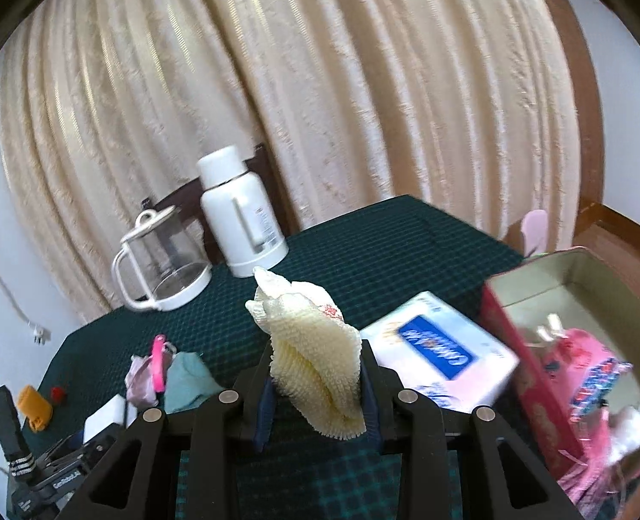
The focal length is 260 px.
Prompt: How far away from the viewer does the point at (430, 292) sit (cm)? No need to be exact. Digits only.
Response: 32

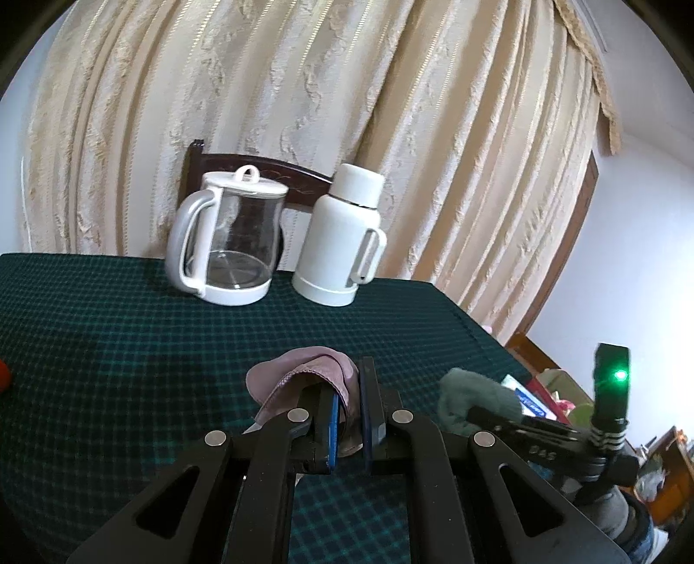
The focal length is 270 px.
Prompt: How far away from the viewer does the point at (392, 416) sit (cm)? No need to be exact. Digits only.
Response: 8

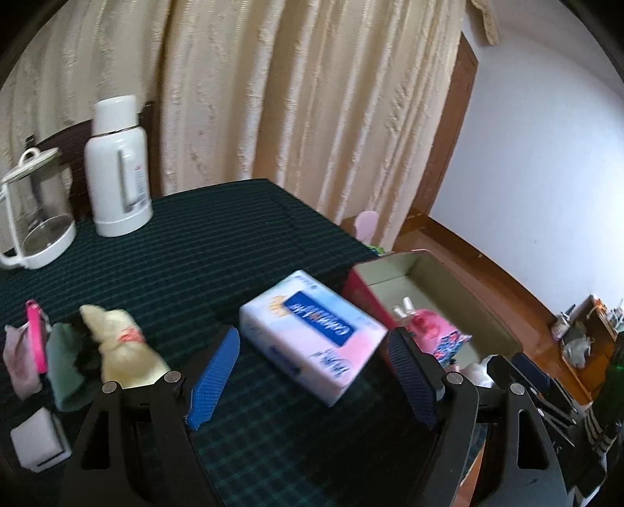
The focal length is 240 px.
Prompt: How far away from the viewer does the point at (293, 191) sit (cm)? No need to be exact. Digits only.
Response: 82

